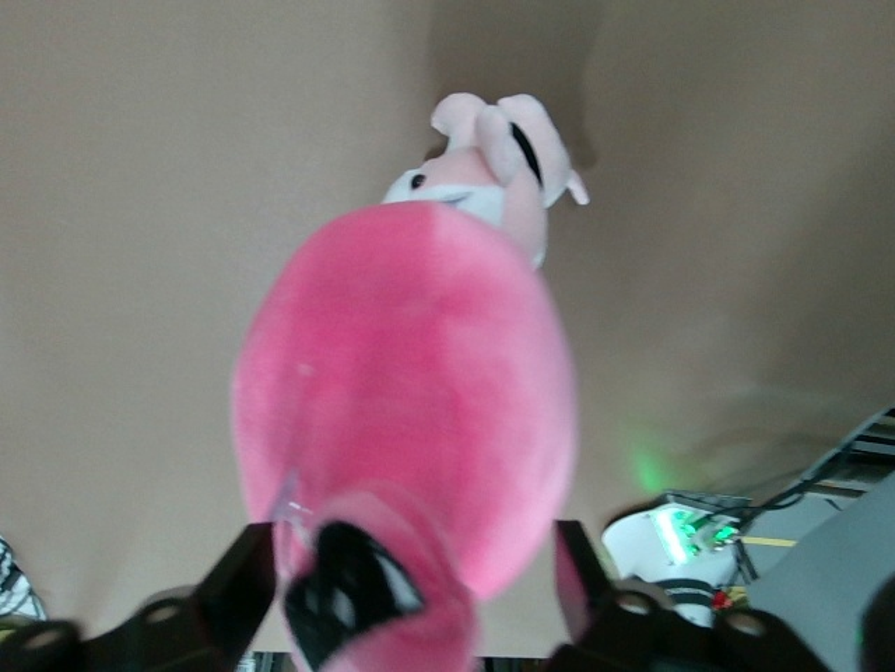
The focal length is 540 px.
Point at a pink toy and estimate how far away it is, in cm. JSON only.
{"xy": [406, 427], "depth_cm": 15.0}
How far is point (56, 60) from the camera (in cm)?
39.8
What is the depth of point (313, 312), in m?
0.170
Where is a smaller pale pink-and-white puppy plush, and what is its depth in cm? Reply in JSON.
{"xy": [501, 171], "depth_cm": 33.3}
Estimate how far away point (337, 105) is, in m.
0.430
